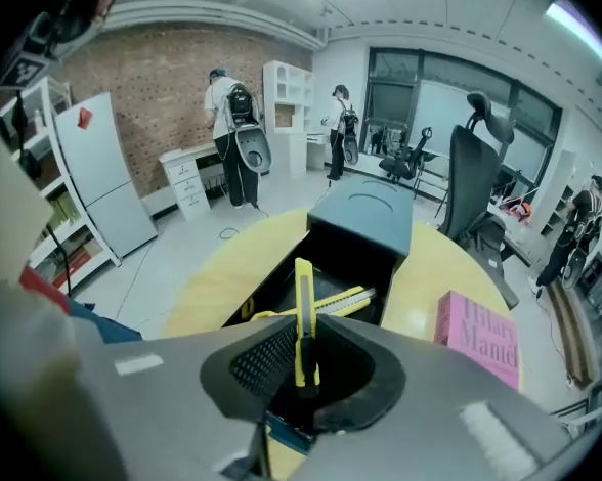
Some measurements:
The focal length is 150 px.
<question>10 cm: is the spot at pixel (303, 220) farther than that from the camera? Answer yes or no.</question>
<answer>yes</answer>
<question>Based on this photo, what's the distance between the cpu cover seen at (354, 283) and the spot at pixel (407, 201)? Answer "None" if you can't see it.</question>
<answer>None</answer>
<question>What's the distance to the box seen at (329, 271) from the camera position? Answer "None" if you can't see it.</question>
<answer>approx. 24.6 cm</answer>
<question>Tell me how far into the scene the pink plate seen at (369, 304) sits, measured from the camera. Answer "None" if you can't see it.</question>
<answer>None</answer>
